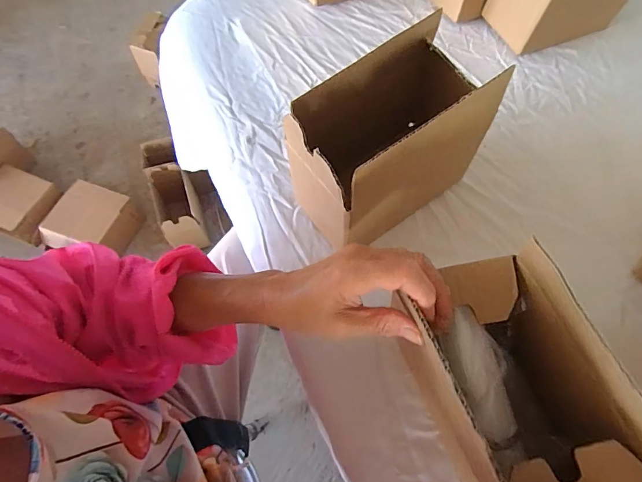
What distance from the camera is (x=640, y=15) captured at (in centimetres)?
63.7

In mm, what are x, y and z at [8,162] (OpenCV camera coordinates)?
(-885, -223, 1136)

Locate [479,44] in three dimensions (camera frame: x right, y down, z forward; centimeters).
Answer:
(23.7, -29.2, 59.6)

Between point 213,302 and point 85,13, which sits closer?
point 213,302

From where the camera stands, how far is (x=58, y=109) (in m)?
1.365

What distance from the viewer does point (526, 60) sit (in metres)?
0.581

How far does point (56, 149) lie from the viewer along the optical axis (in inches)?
51.44

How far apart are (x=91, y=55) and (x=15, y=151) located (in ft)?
1.732

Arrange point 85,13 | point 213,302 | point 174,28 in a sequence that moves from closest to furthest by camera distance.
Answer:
1. point 213,302
2. point 174,28
3. point 85,13

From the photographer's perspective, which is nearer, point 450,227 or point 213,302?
point 213,302

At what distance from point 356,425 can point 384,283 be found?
0.186m

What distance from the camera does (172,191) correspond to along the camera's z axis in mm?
1179

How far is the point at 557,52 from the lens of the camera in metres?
0.586

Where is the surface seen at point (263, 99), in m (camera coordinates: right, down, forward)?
(-0.077, -0.189, 0.535)

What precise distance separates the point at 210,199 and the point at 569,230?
0.998 m

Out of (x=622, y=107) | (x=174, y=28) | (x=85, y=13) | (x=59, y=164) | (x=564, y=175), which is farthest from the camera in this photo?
(x=85, y=13)

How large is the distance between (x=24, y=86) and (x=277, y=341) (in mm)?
1269

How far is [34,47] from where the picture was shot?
1502 millimetres

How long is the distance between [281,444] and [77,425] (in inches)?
30.32

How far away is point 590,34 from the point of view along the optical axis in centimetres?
60.9

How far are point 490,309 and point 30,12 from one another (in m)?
2.142

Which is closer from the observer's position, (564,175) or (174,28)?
(564,175)

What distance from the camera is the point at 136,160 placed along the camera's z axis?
127.7cm
